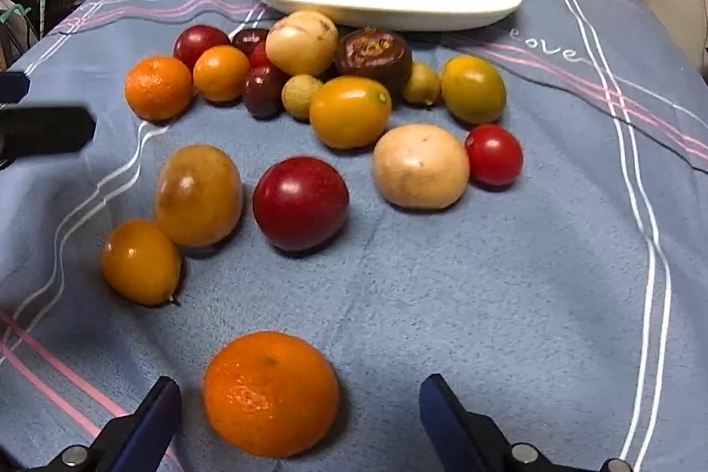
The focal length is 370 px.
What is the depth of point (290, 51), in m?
0.171
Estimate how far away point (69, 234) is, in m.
0.179
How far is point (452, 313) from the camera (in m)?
0.138
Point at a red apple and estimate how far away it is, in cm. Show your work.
Pixel: (300, 197)
Opposite edges: (257, 224), (344, 181)
Size in the image = sqrt((344 - 257)^2 + (224 - 181)^2) = 97 px
Real size ≈ 3.8 cm
Depth = focal length * real size / size in the image = 370 * 3.8 / 97 = 14.5 cm
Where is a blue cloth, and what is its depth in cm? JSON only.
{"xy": [601, 304], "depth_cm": 12.7}
